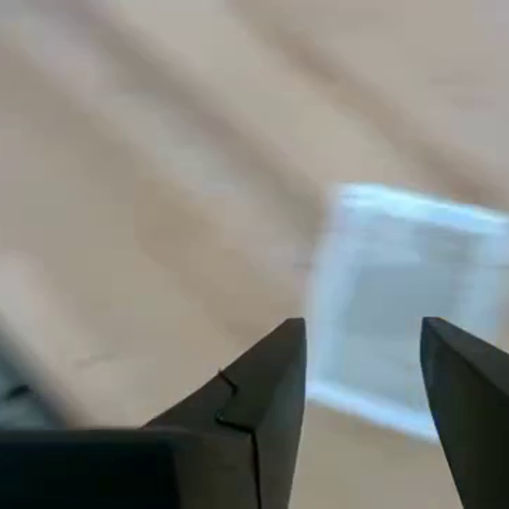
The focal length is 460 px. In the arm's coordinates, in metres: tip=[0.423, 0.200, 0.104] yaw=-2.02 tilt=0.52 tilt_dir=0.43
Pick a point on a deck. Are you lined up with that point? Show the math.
Deck: at (407, 289)
Spot straight below the gripper: (430, 296)
Gap right in the picture ≈ -0.009 m
Gap up in the picture ≈ 0.002 m
Picture right, in the arm's axes = (cos(yaw), sin(yaw)) = (cos(-2.02), sin(-2.02)) = (-0.434, -0.901)
Picture up, in the arm's axes = (-sin(yaw), cos(yaw)) = (0.901, -0.434)
Move = gap right × picture right + gap up × picture up = -0.009 × (-0.434, -0.901) + 0.002 × (0.901, -0.434) = (0.006, 0.007) m
Target = tip + move = (0.423, 0.200) + (0.006, 0.007) = (0.429, 0.207) m
Length of the move = √(0.006² + 0.007²) = 0.009 m
Lined up (within 0.02 m)? 0.009 < 0.02, so yes
